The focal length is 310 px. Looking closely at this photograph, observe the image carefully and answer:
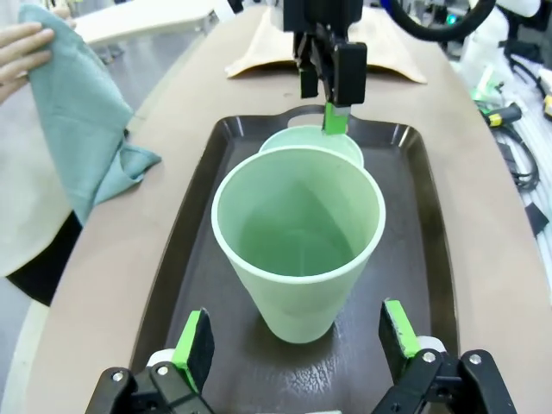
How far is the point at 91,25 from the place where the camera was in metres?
1.161

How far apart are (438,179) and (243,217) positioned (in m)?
0.302

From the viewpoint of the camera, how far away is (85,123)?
1.153 ft

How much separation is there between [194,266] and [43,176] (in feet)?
1.027

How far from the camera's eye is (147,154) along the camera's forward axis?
0.410 m

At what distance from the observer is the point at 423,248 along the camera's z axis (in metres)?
0.311

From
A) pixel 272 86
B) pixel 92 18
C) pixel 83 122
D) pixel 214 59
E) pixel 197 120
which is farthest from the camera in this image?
pixel 92 18

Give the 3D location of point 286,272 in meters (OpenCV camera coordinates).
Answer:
(0.009, 0.053, 0.268)

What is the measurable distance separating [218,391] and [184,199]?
0.205m

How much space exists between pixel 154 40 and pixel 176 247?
3.516 m

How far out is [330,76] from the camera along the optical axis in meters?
0.266

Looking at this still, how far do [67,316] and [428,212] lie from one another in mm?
425

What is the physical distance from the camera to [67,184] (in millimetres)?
363

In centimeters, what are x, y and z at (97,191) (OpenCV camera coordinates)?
(-24.6, -2.9, 38.5)

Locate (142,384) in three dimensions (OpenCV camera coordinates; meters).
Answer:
(-0.044, 0.057, 0.087)

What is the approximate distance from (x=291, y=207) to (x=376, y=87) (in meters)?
0.410

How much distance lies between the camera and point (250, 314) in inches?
11.12

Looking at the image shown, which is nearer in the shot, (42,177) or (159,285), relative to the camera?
(159,285)

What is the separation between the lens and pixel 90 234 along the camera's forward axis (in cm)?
35.4

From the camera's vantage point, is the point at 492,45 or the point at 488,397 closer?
the point at 488,397

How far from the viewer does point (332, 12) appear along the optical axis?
24.0 cm

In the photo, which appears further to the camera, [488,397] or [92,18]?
[92,18]

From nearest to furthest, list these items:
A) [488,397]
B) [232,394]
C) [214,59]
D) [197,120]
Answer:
[488,397] < [232,394] < [197,120] < [214,59]
